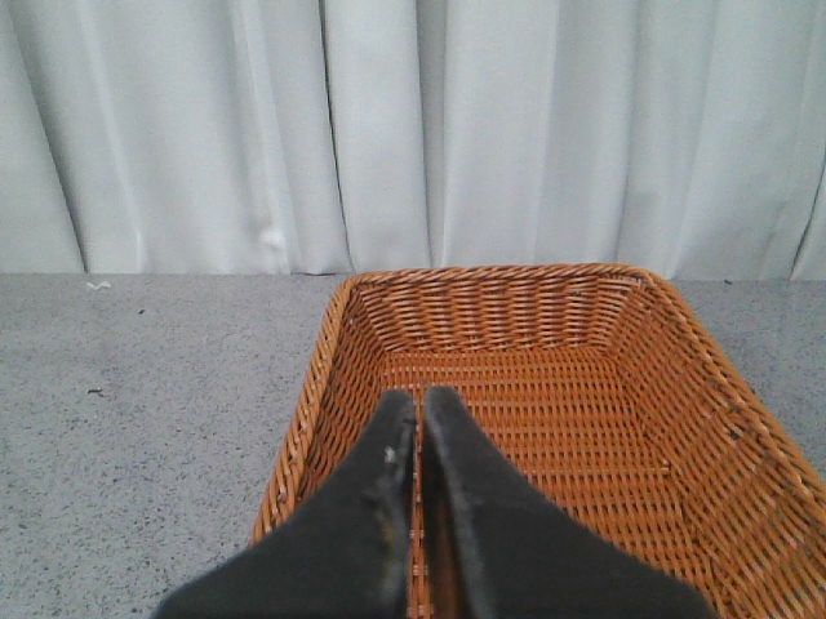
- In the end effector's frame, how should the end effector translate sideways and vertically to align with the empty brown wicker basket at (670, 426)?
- 15.4 centimeters right and 13.9 centimeters down
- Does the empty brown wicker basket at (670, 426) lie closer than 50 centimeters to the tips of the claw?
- yes
